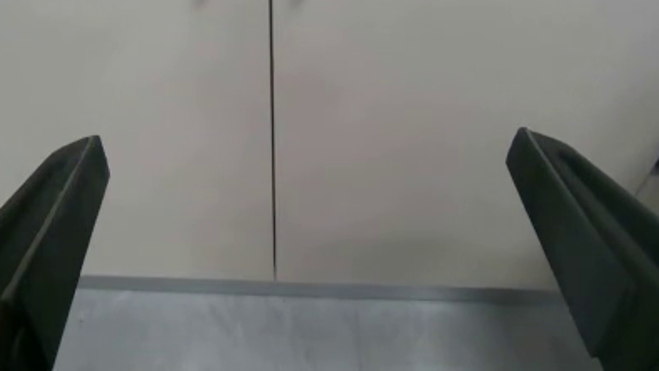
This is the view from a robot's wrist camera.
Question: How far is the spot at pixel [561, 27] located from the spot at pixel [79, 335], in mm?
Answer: 750

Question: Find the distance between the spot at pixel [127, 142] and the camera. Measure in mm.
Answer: 546

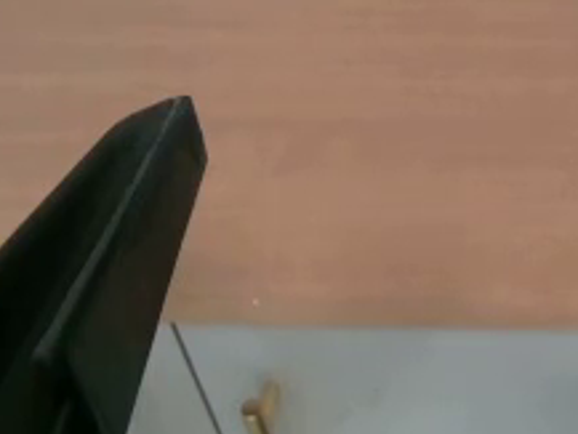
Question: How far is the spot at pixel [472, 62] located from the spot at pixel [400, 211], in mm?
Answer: 119

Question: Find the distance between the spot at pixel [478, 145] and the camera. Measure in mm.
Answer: 431

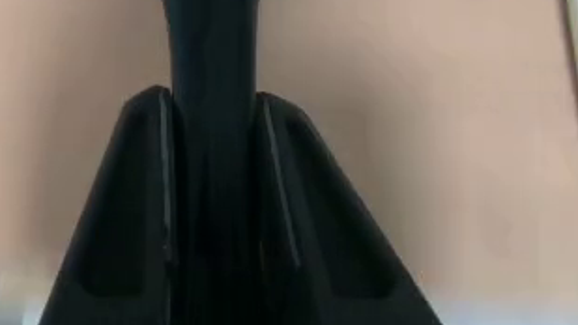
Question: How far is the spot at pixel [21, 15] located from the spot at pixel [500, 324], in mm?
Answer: 178

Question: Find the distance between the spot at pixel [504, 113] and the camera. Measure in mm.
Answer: 199

